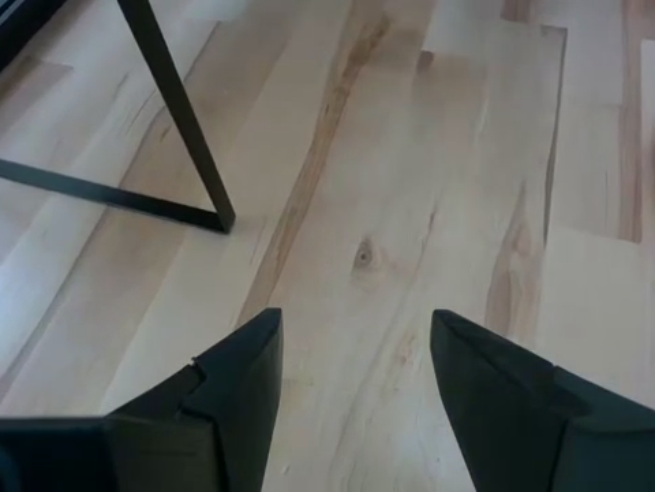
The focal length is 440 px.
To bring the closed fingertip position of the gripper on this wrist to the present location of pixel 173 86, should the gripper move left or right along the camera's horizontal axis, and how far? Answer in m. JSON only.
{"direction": "left", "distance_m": 0.060}

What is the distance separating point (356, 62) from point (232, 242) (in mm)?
148

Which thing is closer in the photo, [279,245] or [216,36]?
[279,245]

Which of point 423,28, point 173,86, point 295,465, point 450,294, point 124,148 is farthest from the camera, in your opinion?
point 423,28

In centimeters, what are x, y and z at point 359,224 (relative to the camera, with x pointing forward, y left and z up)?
(22.9, -1.6, 1.1)

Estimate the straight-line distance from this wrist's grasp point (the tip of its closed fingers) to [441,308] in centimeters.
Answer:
10.7

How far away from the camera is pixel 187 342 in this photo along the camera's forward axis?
0.203 m

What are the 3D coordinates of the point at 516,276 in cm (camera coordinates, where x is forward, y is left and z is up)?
(21.2, -9.0, -1.5)

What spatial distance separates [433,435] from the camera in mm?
180

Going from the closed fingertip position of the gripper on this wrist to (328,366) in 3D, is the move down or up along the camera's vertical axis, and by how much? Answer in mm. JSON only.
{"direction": "down", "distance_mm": 33}

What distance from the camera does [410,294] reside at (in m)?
0.210

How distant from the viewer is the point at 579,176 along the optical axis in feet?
0.779

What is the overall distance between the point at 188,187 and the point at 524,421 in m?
0.216

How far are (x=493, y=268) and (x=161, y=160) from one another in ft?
0.627

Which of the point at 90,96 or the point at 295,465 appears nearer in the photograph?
the point at 295,465

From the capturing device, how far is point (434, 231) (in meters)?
0.225

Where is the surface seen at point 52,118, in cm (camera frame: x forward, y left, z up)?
(27.5, 17.5, 8.1)

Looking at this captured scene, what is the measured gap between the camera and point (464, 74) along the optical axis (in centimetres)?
27.7

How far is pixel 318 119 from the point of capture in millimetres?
265

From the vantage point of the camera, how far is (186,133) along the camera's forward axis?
0.166 metres

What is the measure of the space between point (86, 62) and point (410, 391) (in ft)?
0.976

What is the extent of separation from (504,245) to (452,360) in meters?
0.144

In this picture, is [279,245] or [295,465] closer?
[295,465]

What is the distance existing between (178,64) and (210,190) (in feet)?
0.468

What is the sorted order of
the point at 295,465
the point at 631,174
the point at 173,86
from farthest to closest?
1. the point at 631,174
2. the point at 295,465
3. the point at 173,86

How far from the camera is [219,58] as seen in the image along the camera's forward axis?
29.5cm

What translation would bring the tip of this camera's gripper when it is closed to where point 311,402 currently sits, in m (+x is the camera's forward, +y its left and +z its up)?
(0.079, 0.014, -0.047)
